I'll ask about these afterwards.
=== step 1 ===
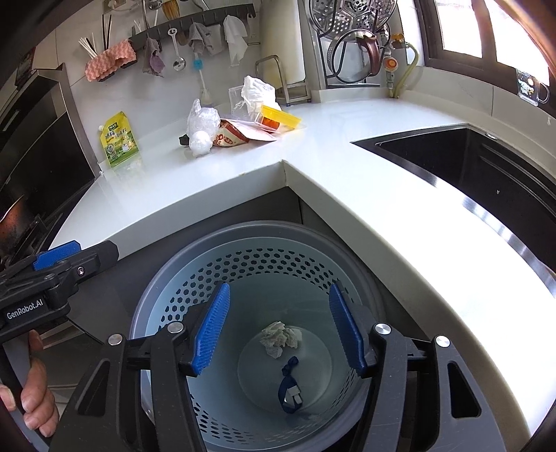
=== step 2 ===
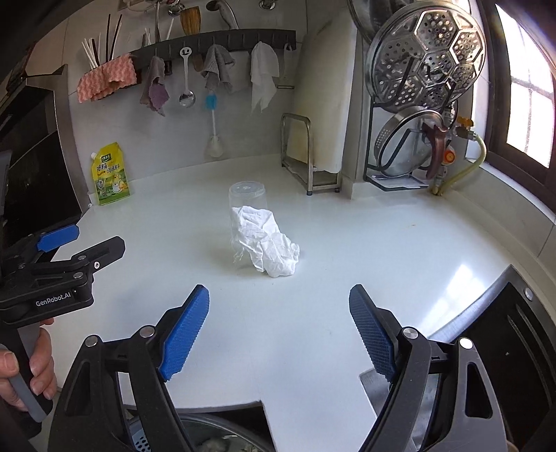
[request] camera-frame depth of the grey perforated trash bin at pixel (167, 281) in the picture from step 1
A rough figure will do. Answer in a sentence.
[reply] The grey perforated trash bin at pixel (167, 281) in the picture from step 1 has a depth from the camera of 24 cm.
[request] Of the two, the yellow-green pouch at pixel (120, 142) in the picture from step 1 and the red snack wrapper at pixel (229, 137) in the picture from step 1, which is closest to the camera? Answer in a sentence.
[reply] Between the yellow-green pouch at pixel (120, 142) in the picture from step 1 and the red snack wrapper at pixel (229, 137) in the picture from step 1, the one more in the foreground is the red snack wrapper.
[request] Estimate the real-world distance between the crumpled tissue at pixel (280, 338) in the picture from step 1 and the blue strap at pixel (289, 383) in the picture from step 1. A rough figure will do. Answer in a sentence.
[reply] The estimated distance from the blue strap at pixel (289, 383) in the picture from step 1 to the crumpled tissue at pixel (280, 338) in the picture from step 1 is 9 cm.
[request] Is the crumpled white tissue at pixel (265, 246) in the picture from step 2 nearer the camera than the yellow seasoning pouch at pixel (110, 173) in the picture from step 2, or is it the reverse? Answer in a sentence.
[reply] Of the crumpled white tissue at pixel (265, 246) in the picture from step 2 and the yellow seasoning pouch at pixel (110, 173) in the picture from step 2, the lower depth value goes to the crumpled white tissue.
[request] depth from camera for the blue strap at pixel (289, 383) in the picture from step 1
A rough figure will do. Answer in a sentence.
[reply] Measured from the camera, the blue strap at pixel (289, 383) in the picture from step 1 is 33 cm away.
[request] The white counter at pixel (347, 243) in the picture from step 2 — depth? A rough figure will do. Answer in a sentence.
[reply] The distance from the camera to the white counter at pixel (347, 243) in the picture from step 2 comes out to 33 cm.
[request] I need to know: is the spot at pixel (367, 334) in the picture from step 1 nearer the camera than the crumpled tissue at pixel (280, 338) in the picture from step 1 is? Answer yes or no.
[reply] yes
